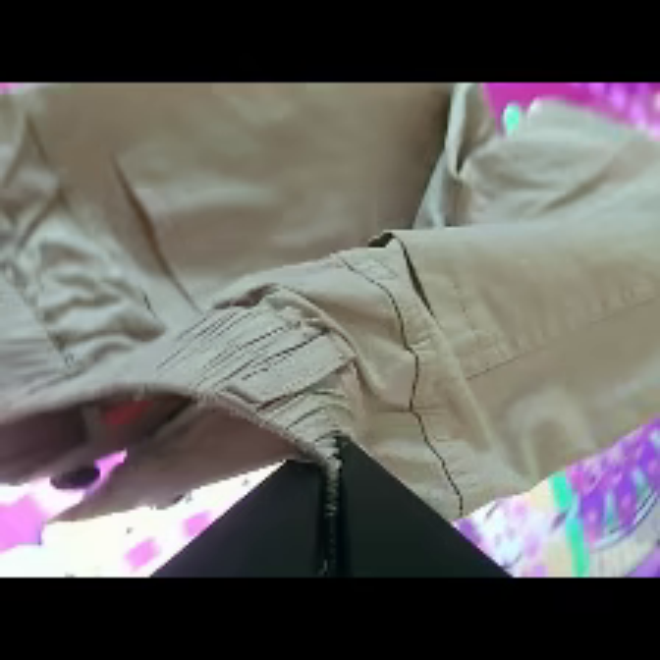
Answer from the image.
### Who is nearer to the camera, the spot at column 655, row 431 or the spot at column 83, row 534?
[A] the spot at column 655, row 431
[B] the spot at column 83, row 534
B

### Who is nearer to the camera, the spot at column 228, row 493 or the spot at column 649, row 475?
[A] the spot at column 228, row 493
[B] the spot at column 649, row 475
A

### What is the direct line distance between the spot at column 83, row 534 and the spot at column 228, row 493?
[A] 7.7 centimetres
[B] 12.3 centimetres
A

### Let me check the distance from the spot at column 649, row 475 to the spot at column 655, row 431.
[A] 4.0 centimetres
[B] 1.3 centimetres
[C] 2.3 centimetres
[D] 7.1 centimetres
A

